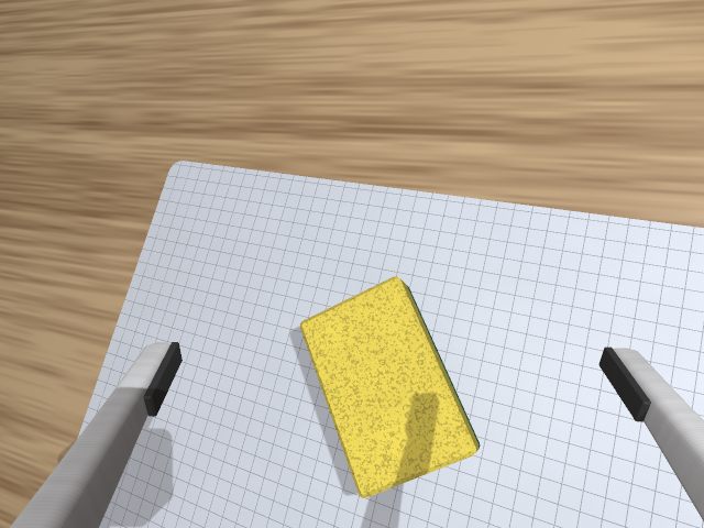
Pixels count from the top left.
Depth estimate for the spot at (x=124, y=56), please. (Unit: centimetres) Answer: Measured from the camera, the spot at (x=124, y=56) is 38.8 centimetres away.
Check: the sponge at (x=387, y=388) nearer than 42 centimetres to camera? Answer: yes
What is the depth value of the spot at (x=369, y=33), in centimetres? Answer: Along the camera's viewing axis, the spot at (x=369, y=33) is 31.8 centimetres out.
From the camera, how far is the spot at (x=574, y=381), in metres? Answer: The z-distance from the camera to the spot at (x=574, y=381) is 0.229 metres.
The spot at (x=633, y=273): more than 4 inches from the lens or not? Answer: yes
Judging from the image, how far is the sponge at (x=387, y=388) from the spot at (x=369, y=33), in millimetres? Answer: The actual distance between the sponge at (x=387, y=388) and the spot at (x=369, y=33) is close to 226 millimetres.
